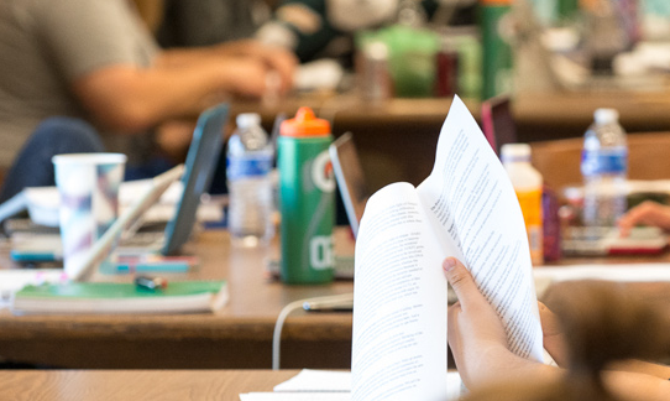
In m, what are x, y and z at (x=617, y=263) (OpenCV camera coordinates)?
(0.50, 0.11, 5.85)

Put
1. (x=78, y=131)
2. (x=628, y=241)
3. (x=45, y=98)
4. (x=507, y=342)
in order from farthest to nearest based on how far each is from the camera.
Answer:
(x=45, y=98)
(x=78, y=131)
(x=628, y=241)
(x=507, y=342)

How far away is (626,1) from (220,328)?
6.35 metres

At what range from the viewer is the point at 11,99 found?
9094 millimetres

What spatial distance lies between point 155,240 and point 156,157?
3157 millimetres

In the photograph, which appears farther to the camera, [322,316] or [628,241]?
[628,241]

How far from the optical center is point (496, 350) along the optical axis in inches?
135

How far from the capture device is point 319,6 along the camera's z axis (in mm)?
11057

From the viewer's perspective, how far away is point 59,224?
232 inches

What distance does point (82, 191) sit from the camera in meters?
5.29

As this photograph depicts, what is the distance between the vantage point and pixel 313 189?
5.24 metres

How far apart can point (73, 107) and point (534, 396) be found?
300 inches

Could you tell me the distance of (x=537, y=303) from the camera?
334 centimetres

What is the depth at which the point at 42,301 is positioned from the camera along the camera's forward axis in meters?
4.95

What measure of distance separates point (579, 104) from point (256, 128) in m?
2.49

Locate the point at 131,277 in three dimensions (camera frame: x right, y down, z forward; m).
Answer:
(-0.33, 0.13, 5.40)

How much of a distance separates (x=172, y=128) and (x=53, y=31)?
1.54 feet

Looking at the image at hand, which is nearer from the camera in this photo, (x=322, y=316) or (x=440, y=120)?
(x=322, y=316)

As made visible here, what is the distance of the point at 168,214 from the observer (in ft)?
21.8

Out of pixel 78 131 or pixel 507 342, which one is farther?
pixel 78 131

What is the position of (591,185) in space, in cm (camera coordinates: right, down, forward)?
(51, -3, 652)

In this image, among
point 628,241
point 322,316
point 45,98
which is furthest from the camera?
point 45,98

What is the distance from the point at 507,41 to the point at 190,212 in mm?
3677
